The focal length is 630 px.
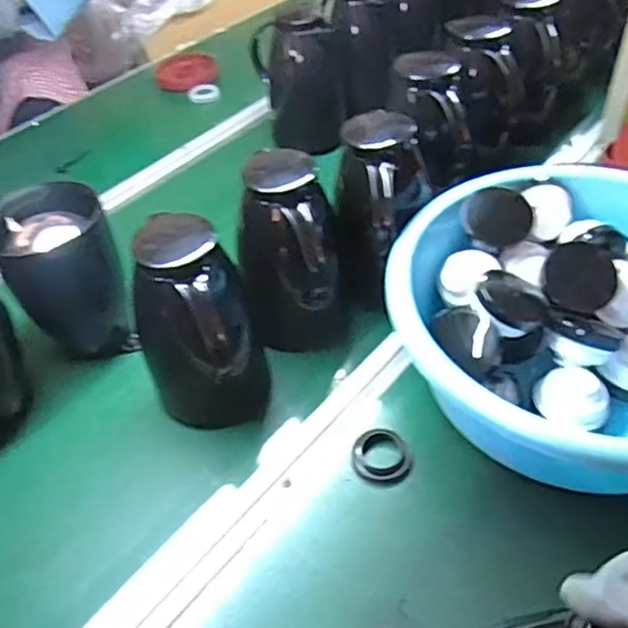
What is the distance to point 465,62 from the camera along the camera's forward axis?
2.835 feet

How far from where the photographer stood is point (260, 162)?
0.672 m

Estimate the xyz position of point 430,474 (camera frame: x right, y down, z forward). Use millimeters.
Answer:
(113, 156, 614)

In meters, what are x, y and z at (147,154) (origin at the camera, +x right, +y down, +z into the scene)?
(-0.342, -0.327, 1.294)

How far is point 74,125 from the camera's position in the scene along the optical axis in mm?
1209

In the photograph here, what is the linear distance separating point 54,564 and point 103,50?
3.777 ft

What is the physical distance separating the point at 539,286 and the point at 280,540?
0.362m

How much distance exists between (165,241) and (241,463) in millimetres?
254

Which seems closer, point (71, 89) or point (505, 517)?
point (505, 517)

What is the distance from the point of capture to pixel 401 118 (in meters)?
0.690

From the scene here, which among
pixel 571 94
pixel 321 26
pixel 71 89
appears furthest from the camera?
pixel 71 89

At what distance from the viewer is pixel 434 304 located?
0.698 m

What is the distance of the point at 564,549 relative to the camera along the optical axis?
0.553 meters

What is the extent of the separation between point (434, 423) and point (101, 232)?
0.408 m

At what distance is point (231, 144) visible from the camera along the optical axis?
104.9cm

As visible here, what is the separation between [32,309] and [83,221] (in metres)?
0.118

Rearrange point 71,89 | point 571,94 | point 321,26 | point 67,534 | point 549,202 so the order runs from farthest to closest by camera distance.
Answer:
point 71,89
point 571,94
point 321,26
point 549,202
point 67,534

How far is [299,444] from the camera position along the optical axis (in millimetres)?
662

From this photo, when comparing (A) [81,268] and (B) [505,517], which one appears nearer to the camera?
(B) [505,517]

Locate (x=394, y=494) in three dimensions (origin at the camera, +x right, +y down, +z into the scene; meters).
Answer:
(0.077, 0.173, 0.606)

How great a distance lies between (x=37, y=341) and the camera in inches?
29.71

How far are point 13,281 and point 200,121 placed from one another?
2.450ft

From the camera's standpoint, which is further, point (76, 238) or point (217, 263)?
point (76, 238)
